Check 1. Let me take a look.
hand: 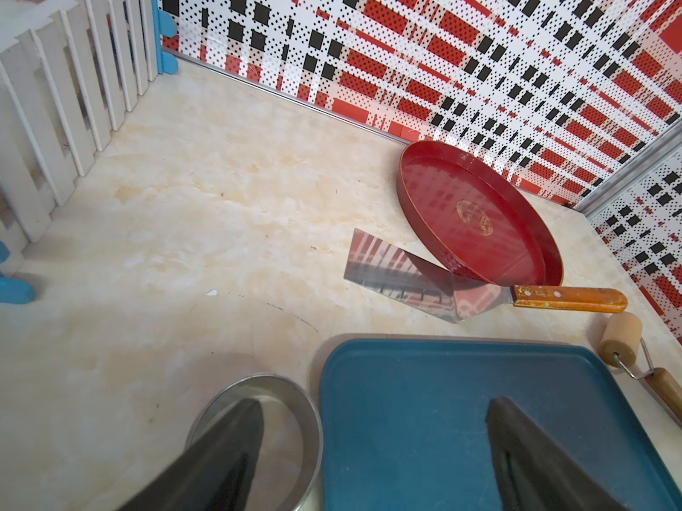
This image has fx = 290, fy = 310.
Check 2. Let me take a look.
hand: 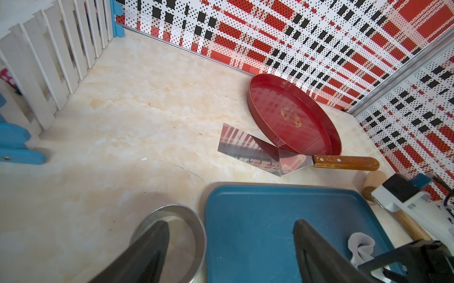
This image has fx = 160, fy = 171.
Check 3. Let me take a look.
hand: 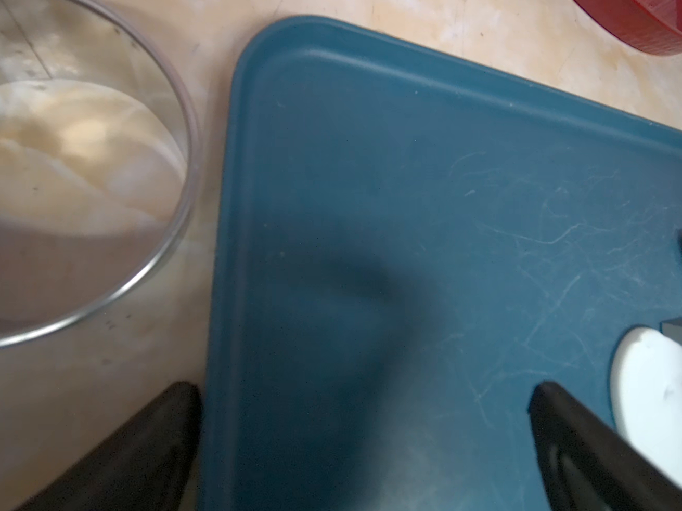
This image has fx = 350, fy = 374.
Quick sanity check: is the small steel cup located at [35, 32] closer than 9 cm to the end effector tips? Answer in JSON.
{"result": false}
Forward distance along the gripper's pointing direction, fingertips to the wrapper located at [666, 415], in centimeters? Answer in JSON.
{"result_cm": 4.1}
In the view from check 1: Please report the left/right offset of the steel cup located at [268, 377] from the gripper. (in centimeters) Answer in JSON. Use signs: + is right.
{"right_cm": -6.2}
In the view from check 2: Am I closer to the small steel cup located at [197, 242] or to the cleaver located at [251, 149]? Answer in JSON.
{"result": "small steel cup"}
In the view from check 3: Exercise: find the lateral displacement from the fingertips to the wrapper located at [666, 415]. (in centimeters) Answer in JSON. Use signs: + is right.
{"right_cm": 14.2}
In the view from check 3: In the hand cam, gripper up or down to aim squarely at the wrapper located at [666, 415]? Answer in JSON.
{"result": "down"}
